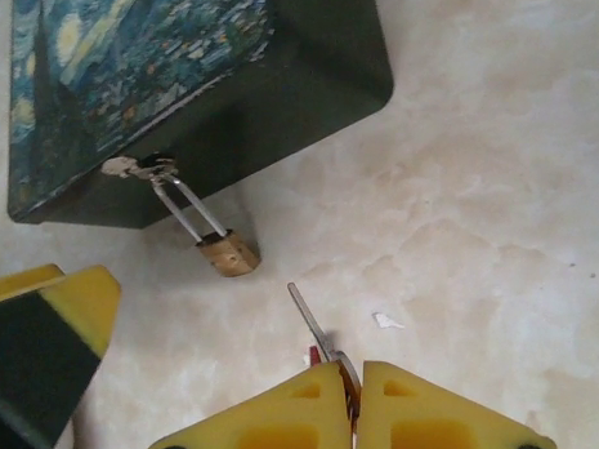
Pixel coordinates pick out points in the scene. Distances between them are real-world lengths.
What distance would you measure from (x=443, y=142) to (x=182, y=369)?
0.734 feet

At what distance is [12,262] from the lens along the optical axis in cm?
55.2

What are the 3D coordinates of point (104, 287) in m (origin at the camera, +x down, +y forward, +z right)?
(0.026, 0.220, -0.081)

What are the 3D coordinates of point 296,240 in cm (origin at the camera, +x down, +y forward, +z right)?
(0.9, 28.0, -0.1)

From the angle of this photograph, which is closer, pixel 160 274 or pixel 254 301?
pixel 254 301

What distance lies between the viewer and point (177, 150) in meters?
0.256

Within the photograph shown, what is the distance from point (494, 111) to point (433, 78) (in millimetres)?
36

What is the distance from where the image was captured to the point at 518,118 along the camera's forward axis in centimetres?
20.1

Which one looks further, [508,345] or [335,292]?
[335,292]

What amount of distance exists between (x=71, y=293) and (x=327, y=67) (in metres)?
0.134

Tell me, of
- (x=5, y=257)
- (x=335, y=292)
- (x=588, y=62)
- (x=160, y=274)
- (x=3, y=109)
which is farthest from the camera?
(x=3, y=109)

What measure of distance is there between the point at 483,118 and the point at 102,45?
19.7 cm

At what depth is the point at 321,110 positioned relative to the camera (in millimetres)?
237

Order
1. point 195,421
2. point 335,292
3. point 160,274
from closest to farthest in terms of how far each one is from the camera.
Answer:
point 335,292 → point 195,421 → point 160,274

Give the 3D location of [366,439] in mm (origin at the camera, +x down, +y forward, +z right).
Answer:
(28, 66, 9)

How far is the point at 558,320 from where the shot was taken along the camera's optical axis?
0.185 m

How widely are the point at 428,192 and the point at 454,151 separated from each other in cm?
2.2

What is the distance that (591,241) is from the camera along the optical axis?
179mm

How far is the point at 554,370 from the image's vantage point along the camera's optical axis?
0.604ft

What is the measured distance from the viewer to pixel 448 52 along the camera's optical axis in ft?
0.740

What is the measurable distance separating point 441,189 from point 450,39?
7.0 centimetres

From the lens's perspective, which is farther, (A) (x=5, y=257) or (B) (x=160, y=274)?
(A) (x=5, y=257)

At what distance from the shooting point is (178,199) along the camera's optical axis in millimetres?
333
